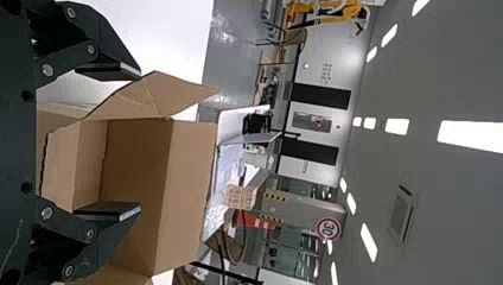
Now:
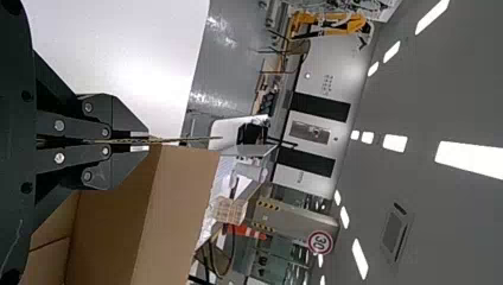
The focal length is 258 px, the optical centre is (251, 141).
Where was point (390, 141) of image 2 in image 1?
[392, 125]
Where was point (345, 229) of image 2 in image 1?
[353, 215]
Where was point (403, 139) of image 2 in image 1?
[405, 122]
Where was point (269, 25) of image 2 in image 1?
[265, 17]
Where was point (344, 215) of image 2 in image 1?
[351, 202]
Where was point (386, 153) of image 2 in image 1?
[388, 137]
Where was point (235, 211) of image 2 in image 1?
[245, 197]
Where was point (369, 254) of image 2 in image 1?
[377, 237]
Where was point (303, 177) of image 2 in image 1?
[307, 167]
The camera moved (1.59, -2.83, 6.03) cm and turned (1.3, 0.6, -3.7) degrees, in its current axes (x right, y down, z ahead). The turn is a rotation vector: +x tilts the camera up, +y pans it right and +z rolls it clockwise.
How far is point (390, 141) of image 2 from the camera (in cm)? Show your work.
Same point in image 1: (392, 125)
Lens distortion: small
Without the rotation = (392, 125) rotated by (-1.3, -0.6, 3.7) degrees = (389, 140)
Disparity in x = 389 - 390 = -1 px, too small to triangulate
Depth by eye ≈ 517.7 cm
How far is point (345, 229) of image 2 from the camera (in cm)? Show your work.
Same point in image 1: (353, 215)
Lens distortion: small
Without the rotation = (353, 215) rotated by (-1.3, -0.6, 3.7) degrees = (345, 227)
Disparity in y = 227 - 229 = -2 px, too small to triangulate
Depth by eye ≈ 688.3 cm
